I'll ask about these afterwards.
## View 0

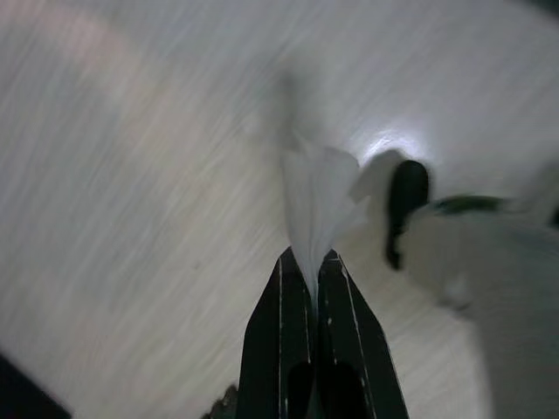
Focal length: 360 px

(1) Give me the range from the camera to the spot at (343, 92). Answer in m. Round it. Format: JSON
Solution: {"result_m": 0.58}
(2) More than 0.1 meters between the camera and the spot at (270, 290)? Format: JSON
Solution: {"result": false}
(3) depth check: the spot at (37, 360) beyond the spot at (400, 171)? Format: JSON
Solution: {"result": true}
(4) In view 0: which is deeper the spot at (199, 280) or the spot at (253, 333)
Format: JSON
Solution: {"result": "spot at (199, 280)"}
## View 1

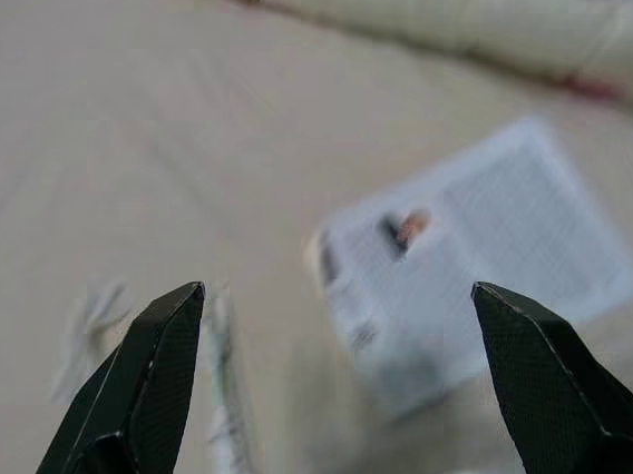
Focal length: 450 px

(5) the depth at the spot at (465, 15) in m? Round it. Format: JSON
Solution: {"result_m": 0.39}
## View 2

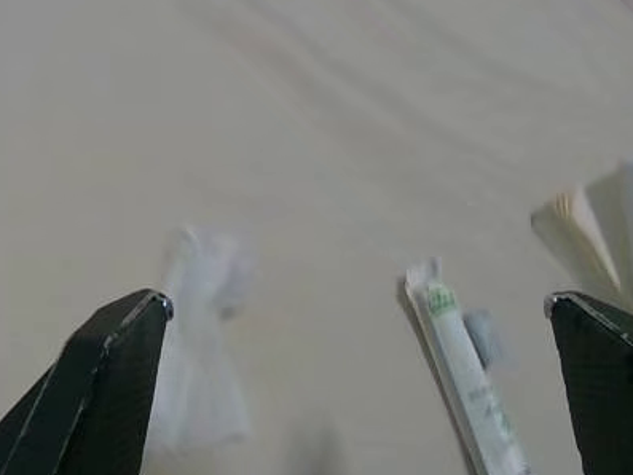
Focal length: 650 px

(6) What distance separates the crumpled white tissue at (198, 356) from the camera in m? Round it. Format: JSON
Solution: {"result_m": 0.30}
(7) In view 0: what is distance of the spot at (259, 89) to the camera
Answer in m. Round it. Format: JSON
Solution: {"result_m": 0.61}
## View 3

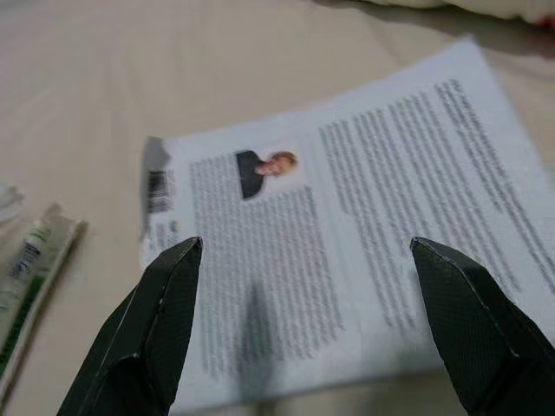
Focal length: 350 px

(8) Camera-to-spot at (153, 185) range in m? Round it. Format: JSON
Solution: {"result_m": 0.22}
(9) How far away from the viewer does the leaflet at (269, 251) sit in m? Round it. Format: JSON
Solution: {"result_m": 0.17}
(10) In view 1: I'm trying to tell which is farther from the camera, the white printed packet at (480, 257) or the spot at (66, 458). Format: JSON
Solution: {"result": "white printed packet at (480, 257)"}
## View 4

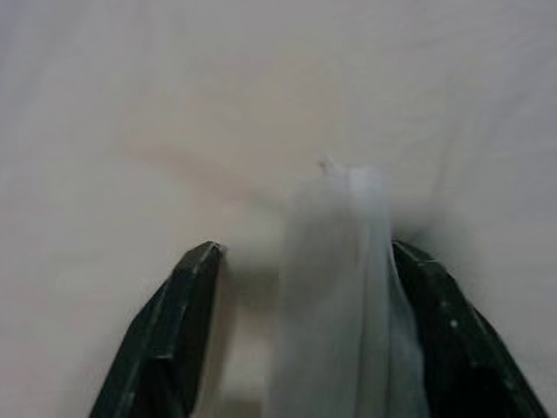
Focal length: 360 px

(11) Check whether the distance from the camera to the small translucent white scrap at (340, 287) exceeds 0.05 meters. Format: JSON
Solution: {"result": true}
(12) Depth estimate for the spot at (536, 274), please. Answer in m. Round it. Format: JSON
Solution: {"result_m": 0.09}
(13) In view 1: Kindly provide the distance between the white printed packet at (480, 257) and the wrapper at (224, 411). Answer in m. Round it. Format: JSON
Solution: {"result_m": 0.21}
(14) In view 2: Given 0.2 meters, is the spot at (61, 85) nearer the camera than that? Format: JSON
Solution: {"result": false}
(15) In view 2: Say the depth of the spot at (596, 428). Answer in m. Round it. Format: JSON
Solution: {"result_m": 0.10}
